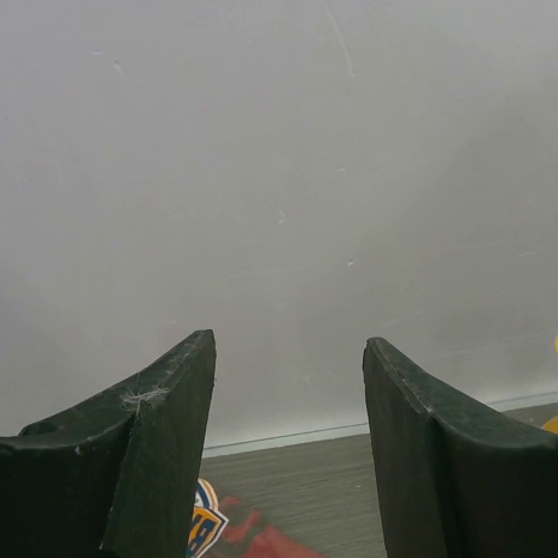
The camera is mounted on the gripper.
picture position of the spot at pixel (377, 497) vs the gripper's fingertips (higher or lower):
lower
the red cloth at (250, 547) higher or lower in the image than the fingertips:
lower
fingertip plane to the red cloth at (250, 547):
1.2 centimeters
